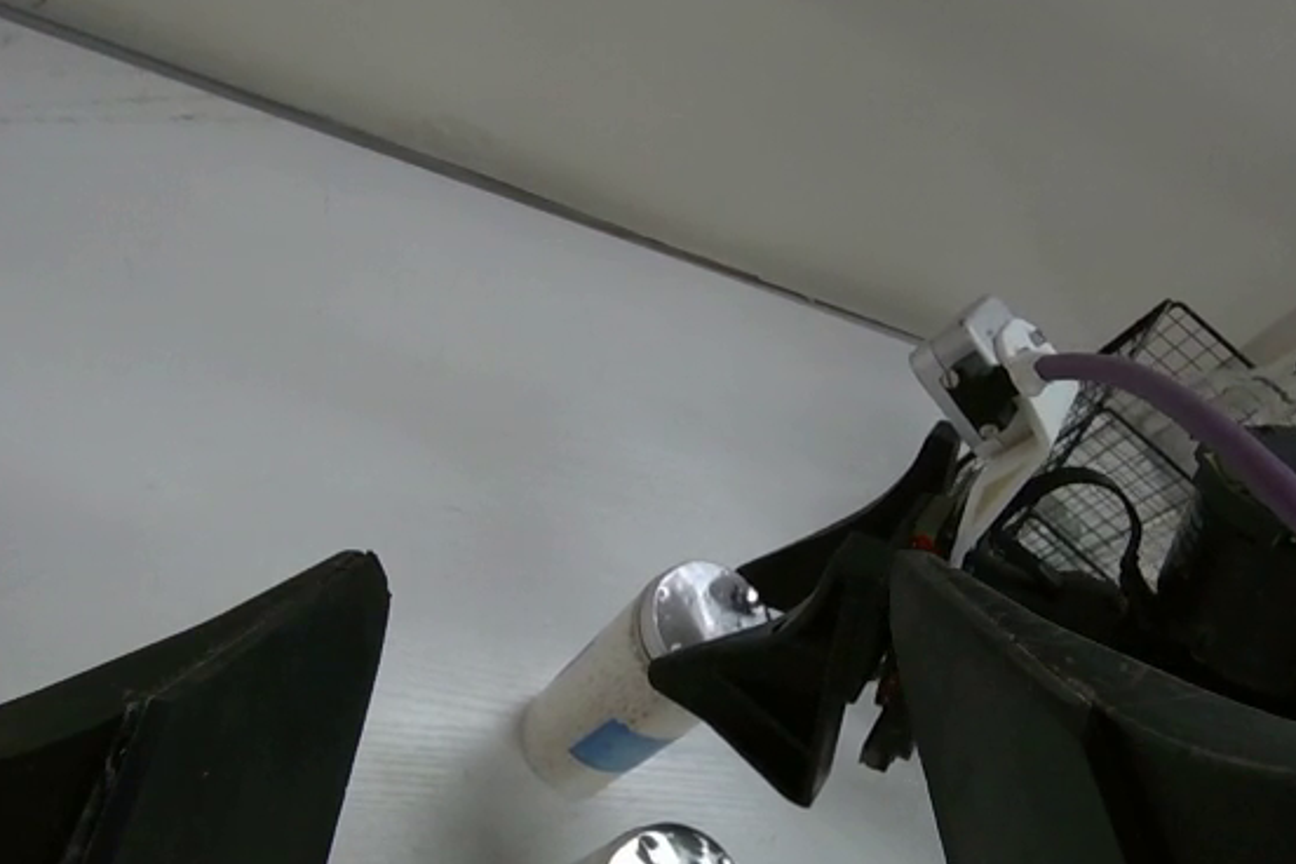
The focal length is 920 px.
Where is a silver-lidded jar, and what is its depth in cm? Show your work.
Position in the image: (599, 719)
Endpoints: (599, 636), (691, 727)
Span in the image = sqrt((691 - 599)**2 + (727 - 636)**2) = 129 px
Physical span ~ 5.3 cm
Depth = focal length * physical span / span in the image = 920 * 5.3 / 129 = 37.8 cm
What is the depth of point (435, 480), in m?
0.515
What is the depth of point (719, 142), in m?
0.677
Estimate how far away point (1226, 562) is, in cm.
23.7
